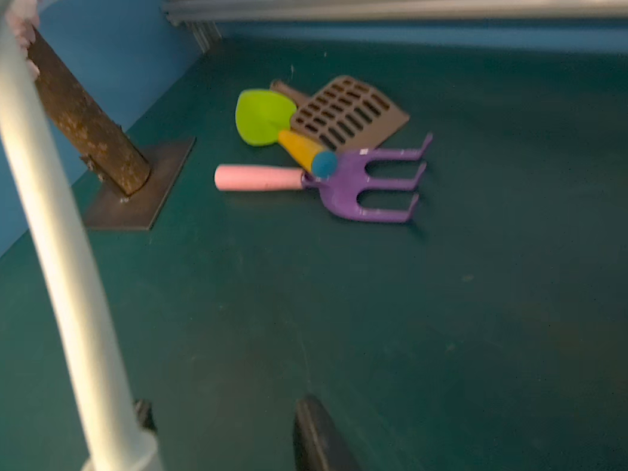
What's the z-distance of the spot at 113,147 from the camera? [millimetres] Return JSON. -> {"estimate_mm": 440}
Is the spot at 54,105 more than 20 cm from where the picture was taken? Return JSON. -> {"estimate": true}
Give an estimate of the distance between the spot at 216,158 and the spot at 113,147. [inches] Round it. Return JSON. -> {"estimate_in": 5}
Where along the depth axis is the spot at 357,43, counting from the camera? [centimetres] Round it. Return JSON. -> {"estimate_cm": 53}
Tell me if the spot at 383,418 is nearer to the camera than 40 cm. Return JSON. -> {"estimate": true}
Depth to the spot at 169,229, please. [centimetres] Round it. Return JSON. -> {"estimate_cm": 44}
